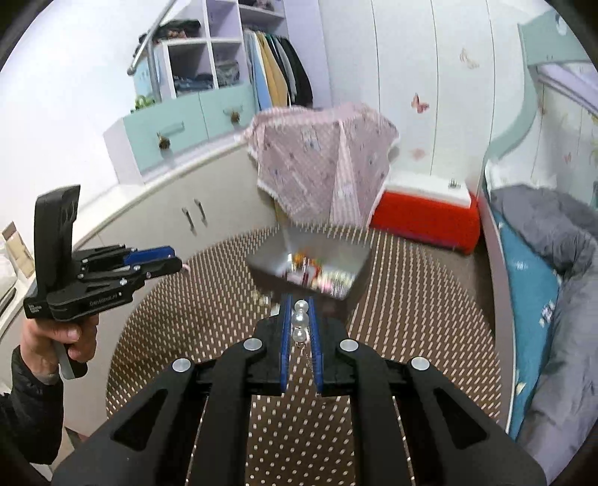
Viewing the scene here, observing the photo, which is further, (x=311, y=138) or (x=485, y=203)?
(x=485, y=203)

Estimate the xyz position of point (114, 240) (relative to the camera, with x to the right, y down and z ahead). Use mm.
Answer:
(-619, -12, 602)

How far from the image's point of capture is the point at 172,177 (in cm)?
75.5

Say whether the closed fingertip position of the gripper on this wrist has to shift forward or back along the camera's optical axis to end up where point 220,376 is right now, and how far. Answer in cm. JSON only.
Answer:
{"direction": "back", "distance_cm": 7.1}

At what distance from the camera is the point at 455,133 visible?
1125 millimetres

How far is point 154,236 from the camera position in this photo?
2.427 ft

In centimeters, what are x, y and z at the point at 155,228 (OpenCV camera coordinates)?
(-52.5, -5.5, 73.7)

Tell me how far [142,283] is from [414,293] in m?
0.341

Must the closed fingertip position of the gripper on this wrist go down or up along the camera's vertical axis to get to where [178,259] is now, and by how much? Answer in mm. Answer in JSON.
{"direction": "up", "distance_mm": 21}

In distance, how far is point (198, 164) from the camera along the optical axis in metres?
0.842

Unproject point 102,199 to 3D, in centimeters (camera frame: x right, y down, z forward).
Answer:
(-91.9, -21.1, 78.3)

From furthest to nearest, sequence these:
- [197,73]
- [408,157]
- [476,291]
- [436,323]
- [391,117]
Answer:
[408,157] → [391,117] → [476,291] → [197,73] → [436,323]

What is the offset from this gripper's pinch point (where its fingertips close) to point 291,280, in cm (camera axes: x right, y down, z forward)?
(-0.9, 0.6, 13.8)

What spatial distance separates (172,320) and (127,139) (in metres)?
0.744

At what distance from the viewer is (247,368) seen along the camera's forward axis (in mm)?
66

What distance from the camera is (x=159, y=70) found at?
62.9 centimetres

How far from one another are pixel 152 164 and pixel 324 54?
1289 millimetres

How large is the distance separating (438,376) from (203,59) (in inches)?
50.89

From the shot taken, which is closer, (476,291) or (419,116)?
(476,291)

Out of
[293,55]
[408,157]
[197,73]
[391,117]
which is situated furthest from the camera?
[408,157]

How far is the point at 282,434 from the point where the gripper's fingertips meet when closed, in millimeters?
171

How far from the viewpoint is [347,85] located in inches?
50.82

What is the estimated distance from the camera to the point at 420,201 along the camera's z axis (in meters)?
1.215

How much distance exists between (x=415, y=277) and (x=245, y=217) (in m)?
0.968

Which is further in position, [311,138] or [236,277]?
[311,138]

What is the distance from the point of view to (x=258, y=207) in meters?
1.226

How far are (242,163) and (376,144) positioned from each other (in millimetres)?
737
